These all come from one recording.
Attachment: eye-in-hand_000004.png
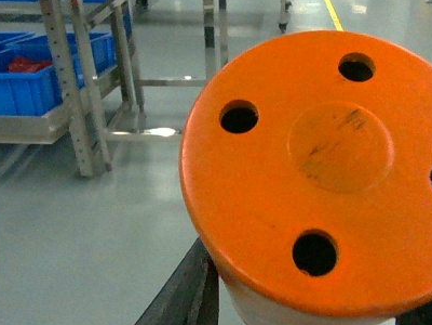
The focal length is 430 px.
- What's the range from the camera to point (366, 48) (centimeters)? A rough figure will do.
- Approx. 7 centimeters.
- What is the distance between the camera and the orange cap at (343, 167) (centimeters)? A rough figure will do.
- Approx. 6 centimeters.
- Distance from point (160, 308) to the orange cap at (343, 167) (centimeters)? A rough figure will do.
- Approx. 4 centimeters.
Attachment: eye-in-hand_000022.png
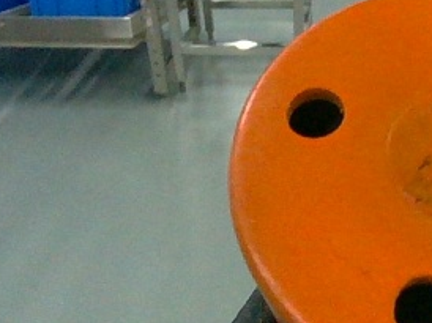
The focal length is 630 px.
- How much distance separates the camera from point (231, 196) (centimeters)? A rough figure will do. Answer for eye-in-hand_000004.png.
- Approx. 6 centimeters.
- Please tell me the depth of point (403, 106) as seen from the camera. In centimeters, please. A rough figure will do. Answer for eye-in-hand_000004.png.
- Approx. 6 centimeters.
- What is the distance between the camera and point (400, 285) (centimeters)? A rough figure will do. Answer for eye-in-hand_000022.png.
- Approx. 6 centimeters.
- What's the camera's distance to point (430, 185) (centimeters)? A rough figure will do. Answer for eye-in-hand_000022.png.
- Approx. 6 centimeters.
